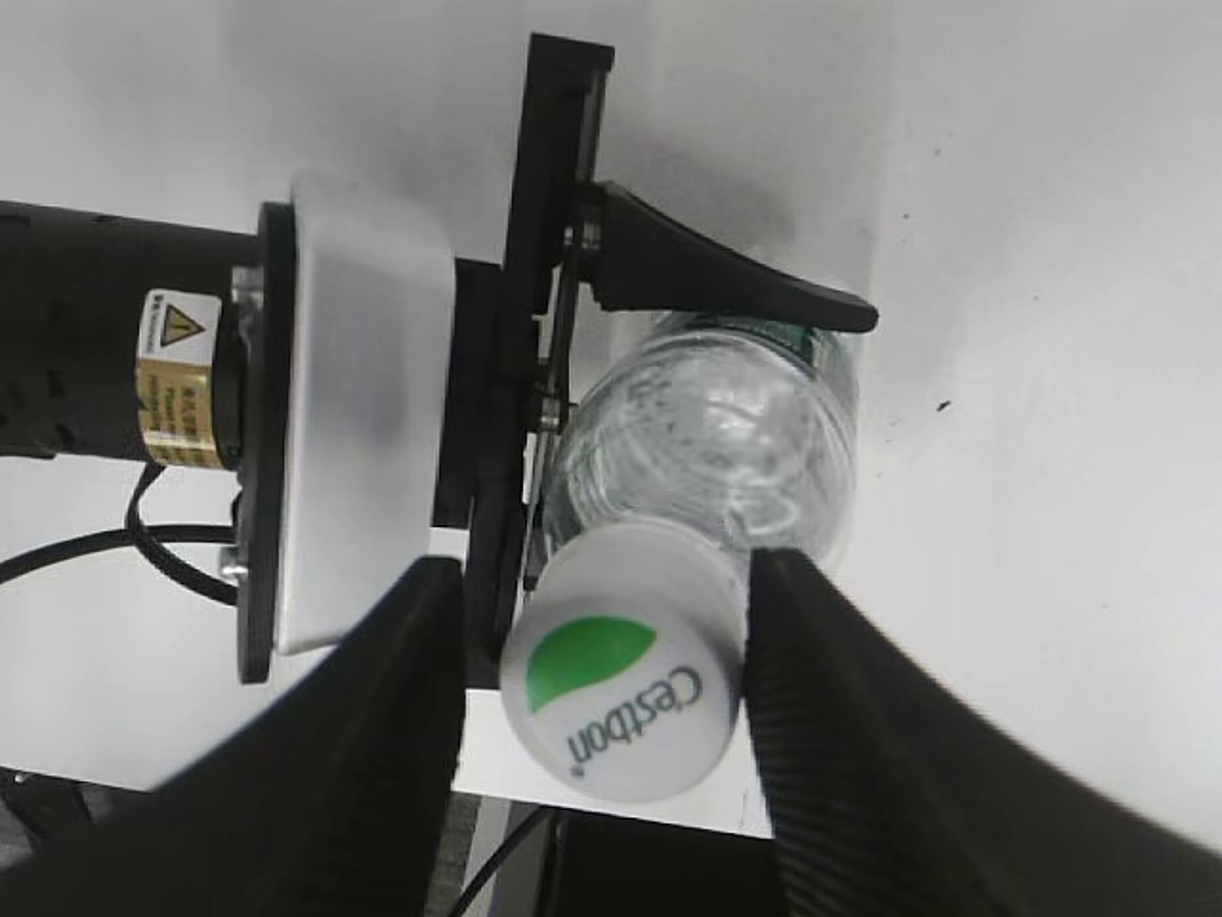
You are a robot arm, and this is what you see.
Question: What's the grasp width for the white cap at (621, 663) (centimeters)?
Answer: Close to 2.9 cm.

